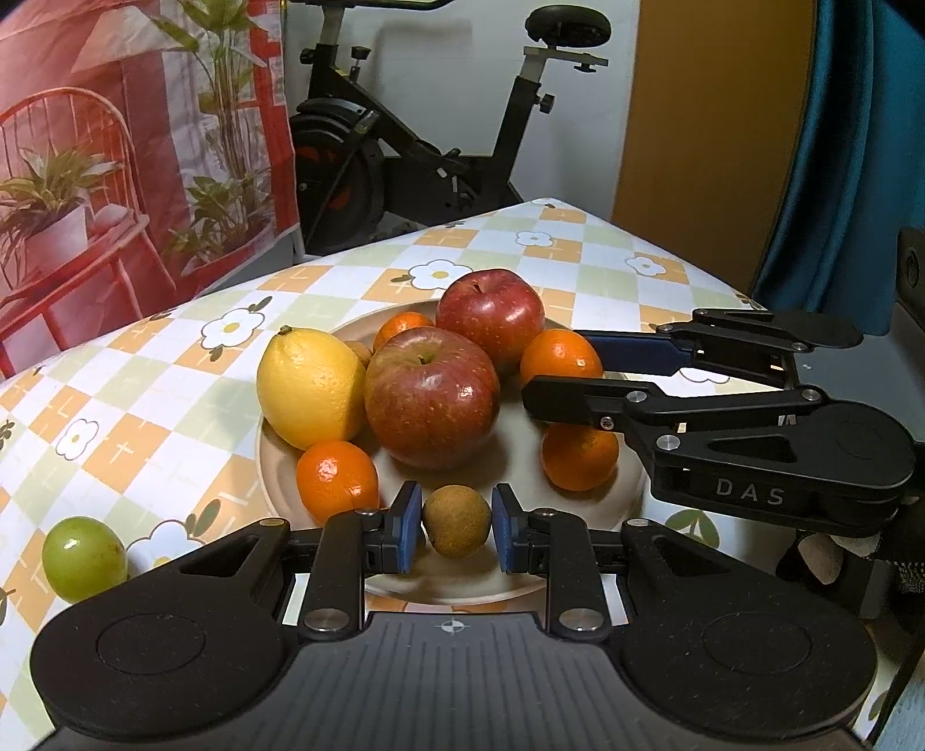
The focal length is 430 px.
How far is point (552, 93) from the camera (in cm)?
102.2
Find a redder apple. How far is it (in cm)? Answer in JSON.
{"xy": [490, 318], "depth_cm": 21.3}
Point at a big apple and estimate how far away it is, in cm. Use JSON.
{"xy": [431, 396], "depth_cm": 17.3}
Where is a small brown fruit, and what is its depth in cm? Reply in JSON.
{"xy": [457, 521], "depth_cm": 14.1}
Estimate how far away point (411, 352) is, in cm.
18.6
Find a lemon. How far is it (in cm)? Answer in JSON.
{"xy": [310, 387], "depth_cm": 18.3}
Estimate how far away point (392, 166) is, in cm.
109.0
